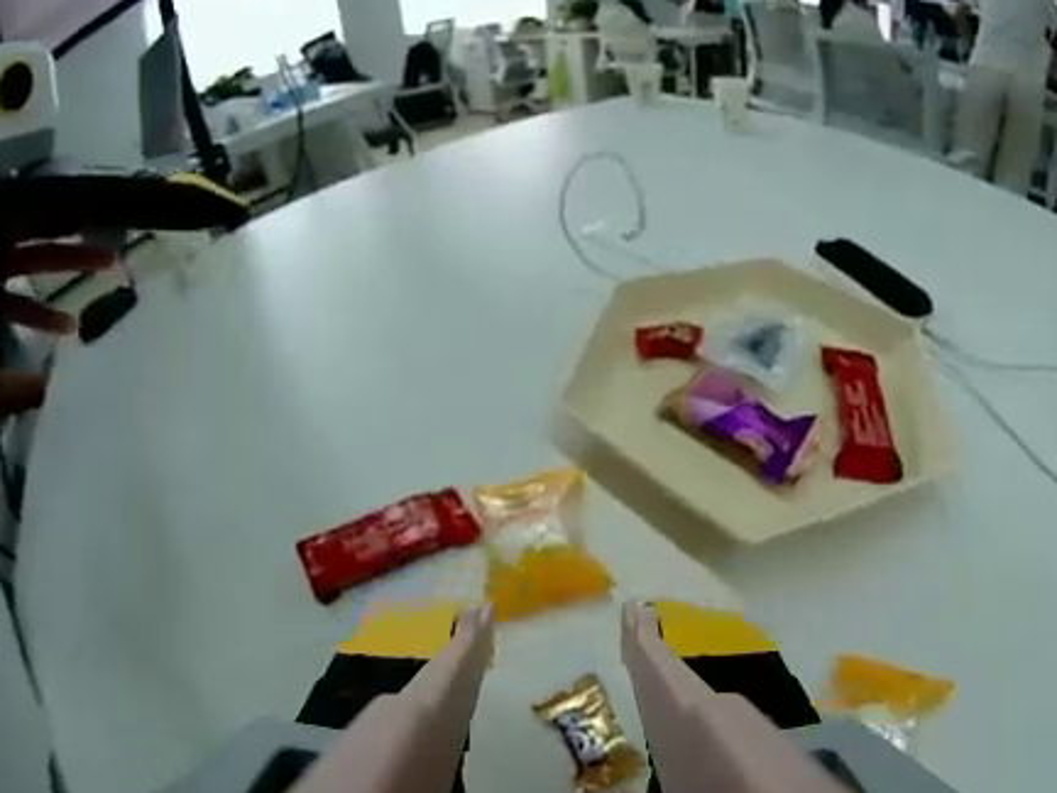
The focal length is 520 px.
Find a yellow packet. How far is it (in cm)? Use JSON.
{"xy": [544, 569], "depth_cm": 19.6}
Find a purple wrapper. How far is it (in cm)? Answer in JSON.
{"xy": [713, 407], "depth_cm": 24.7}
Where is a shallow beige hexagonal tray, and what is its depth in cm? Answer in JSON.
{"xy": [610, 397], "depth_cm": 28.2}
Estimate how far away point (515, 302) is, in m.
0.382
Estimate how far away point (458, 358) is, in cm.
33.7
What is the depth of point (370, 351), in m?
0.353
